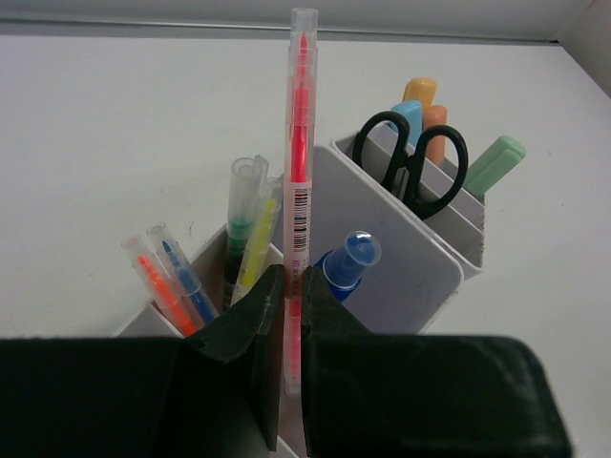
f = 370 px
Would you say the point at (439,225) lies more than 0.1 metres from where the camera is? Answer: Yep
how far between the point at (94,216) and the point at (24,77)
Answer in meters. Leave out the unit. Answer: 0.143
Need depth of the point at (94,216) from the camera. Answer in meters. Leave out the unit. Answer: 0.261
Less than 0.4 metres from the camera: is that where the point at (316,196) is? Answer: Yep
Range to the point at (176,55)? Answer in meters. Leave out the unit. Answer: 0.363
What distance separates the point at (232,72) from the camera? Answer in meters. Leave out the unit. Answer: 0.375
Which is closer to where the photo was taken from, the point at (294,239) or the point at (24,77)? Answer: point at (294,239)
